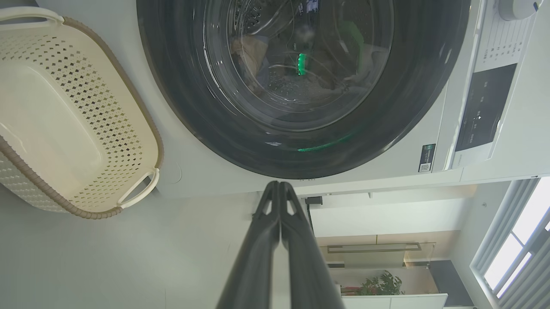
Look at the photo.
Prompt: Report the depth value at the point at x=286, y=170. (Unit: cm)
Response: That's 40.6 cm.

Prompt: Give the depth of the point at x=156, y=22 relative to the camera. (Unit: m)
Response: Roughly 0.302 m from the viewpoint.

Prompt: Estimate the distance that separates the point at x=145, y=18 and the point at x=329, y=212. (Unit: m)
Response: roughly 3.467 m

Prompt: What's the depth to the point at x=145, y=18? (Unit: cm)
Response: Estimated at 30.3 cm.

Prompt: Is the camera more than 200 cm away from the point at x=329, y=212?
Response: yes

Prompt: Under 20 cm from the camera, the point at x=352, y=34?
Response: no

